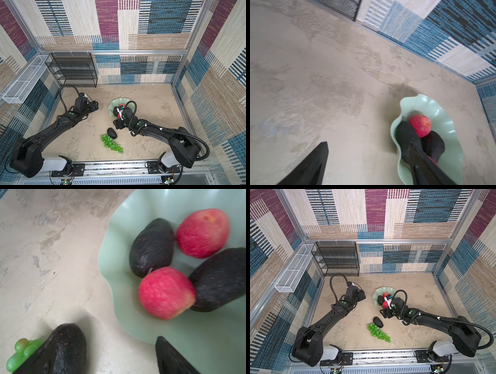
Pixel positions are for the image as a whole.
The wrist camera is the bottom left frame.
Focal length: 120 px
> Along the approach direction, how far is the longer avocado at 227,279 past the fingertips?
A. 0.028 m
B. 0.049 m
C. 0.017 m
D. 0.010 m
B
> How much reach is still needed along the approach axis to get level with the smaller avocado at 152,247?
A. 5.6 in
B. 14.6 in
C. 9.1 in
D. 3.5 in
D
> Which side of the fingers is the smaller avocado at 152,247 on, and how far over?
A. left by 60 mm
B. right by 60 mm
B
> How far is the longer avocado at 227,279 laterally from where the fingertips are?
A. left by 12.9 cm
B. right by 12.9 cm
B
